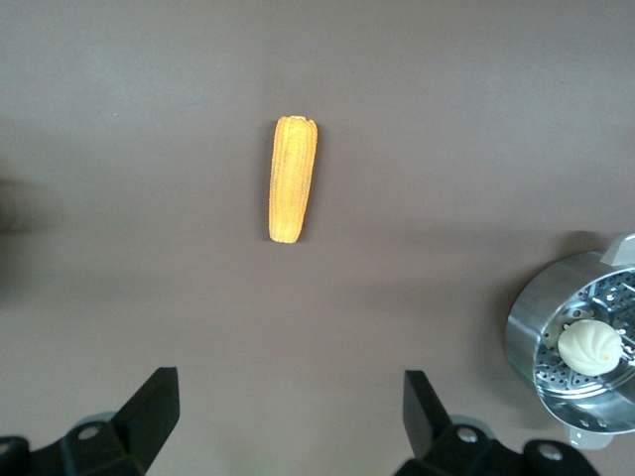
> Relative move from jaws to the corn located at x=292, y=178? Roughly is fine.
2 centimetres left / 10 centimetres up / 31 centimetres forward
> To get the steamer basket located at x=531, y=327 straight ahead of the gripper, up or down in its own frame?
down
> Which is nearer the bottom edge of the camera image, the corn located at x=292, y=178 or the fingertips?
the fingertips
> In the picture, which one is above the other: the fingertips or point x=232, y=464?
the fingertips
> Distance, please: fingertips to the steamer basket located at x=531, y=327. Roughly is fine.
around 44 centimetres
